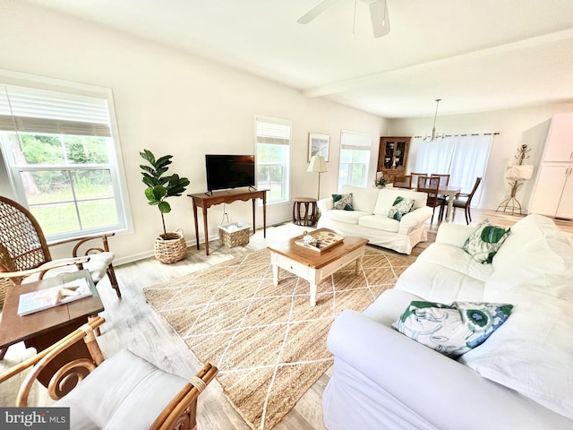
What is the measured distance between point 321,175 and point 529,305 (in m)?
4.59

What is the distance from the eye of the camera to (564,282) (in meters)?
1.07

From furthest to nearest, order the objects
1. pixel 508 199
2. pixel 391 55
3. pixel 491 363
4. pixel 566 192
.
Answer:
pixel 508 199 → pixel 566 192 → pixel 391 55 → pixel 491 363

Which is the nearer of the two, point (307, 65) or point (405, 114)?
point (307, 65)

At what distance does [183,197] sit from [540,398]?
3.42 meters

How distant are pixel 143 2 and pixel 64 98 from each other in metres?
1.18

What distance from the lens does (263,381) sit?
55.5 inches

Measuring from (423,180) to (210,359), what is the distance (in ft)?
15.9

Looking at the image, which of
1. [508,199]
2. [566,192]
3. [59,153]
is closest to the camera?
[59,153]

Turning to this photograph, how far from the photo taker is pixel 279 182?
454cm

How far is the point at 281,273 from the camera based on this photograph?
2.67 meters

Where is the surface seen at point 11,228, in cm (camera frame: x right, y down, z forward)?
(-213, 11, 179)

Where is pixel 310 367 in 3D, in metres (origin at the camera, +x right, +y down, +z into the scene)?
(0.15, 0.99, 1.51)

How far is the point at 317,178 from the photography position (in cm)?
522

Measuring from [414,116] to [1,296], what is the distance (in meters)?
8.60

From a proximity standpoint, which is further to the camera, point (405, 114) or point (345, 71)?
point (405, 114)

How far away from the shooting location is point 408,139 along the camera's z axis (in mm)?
6824

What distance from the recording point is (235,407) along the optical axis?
1263mm

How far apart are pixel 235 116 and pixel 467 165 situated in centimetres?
618

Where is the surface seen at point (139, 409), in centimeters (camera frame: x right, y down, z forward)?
(-54, 71, 85)

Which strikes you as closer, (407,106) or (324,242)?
(324,242)

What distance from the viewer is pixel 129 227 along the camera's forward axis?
282 centimetres

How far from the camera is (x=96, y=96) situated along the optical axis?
93.7 inches
